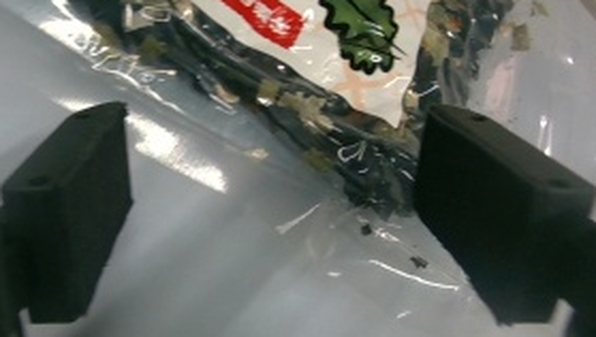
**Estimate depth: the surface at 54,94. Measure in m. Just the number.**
0.107

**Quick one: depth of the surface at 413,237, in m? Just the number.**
0.122

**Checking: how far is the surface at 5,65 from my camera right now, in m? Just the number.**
0.104

